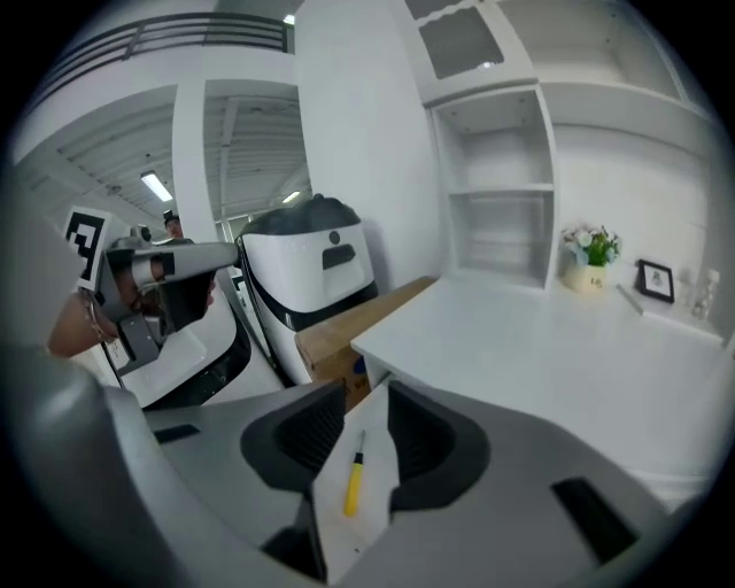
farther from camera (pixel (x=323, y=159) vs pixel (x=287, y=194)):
pixel (x=287, y=194)
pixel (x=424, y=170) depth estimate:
24.4 inches
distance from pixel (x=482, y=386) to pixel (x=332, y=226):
26.0 inches
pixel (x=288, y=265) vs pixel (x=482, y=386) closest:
pixel (x=482, y=386)
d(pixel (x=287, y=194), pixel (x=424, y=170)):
200.0 inches
